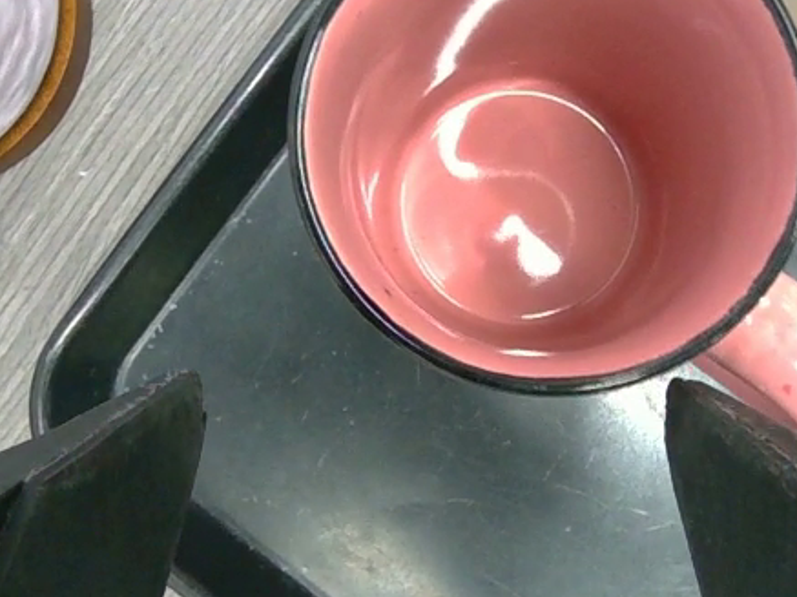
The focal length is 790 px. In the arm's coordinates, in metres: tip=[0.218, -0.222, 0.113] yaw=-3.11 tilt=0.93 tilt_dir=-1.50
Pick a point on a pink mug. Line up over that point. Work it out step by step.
Pink mug: pixel (522, 10)
Where the gripper would land: (451, 373)
Error right in the image ≈ 0.017 m
Error up in the image ≈ 0.073 m
Image right, in the arm's axes = (cos(yaw), sin(yaw)) = (cos(-3.11), sin(-3.11)) = (-1.000, -0.032)
Image up, in the arm's axes = (-sin(yaw), cos(yaw)) = (0.032, -1.000)
Move = error right × image right + error up × image up = 0.017 × (-1.000, -0.032) + 0.073 × (0.032, -1.000) = (-0.015, -0.074) m
Goal = tip + move = (0.218, -0.222) + (-0.015, -0.074) = (0.203, -0.296) m
Length of the move = √((-0.015)² + (-0.074)²) = 0.076 m
Already lined up (within 0.02 m)? 0.076 ≥ 0.02, so no
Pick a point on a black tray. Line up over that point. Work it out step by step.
Black tray: pixel (431, 550)
Where the gripper would land: (451, 373)
Error right in the image ≈ -0.007 m
Error up in the image ≈ -0.055 m
Image right, in the arm's axes = (cos(yaw), sin(yaw)) = (cos(-3.11), sin(-3.11)) = (-1.000, -0.032)
Image up, in the arm's axes = (-sin(yaw), cos(yaw)) = (0.032, -1.000)
Move = error right × image right + error up × image up = -0.007 × (-1.000, -0.032) + (-0.055) × (0.032, -1.000) = (0.005, 0.055) m
Goal = tip + move = (0.218, -0.222) + (0.005, 0.055) = (0.223, -0.167) m
Length of the move = √(0.005² + 0.055²) = 0.055 m
Already lined up (within 0.02 m)? 0.055 ≥ 0.02, so no
